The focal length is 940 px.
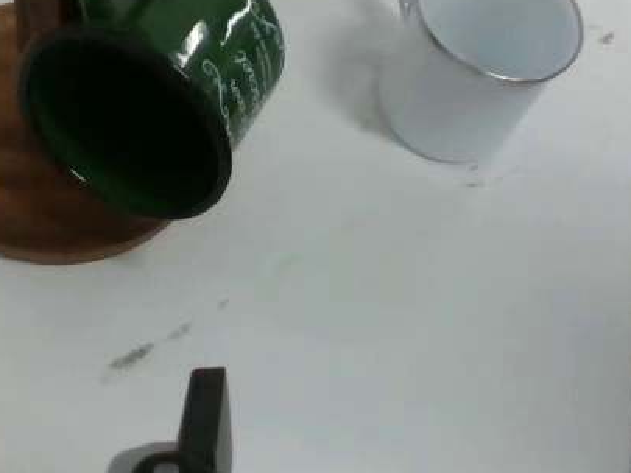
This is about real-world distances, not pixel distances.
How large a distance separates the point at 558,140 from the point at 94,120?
27.4 centimetres

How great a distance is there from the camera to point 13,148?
41.4 cm

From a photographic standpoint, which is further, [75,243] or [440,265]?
[440,265]

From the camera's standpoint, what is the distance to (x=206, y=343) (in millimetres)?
424

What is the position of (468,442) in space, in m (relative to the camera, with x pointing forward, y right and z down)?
(0.435, 0.070, 0.095)

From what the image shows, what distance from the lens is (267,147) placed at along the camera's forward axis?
19.04 inches

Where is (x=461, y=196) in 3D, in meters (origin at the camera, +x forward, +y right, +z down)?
(0.500, 0.077, -0.021)

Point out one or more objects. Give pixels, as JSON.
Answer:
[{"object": "green mug", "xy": [162, 92]}]

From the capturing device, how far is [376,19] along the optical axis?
54.6 centimetres

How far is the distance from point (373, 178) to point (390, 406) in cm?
12.4

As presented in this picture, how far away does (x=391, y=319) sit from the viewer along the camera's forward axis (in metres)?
0.455

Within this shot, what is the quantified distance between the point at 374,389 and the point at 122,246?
0.133 metres

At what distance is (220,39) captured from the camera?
0.336 metres

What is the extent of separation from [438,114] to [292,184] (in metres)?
0.080

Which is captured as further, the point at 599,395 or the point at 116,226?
the point at 599,395

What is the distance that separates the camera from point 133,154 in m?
0.382

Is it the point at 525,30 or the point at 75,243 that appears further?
the point at 525,30

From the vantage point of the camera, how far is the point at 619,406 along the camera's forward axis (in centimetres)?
46.5
